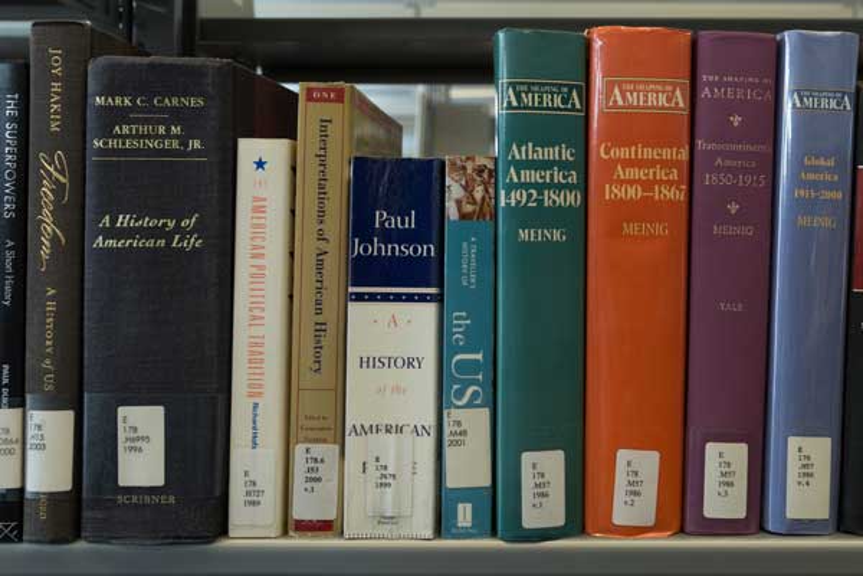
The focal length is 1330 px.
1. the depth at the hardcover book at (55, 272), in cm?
68.8 centimeters
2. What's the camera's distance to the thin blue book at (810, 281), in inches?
27.1 inches
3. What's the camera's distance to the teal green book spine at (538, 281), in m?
0.688 meters
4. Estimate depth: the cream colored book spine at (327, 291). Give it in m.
0.692 meters
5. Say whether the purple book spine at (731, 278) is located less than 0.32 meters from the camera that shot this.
No
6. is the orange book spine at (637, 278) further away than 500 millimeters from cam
Yes
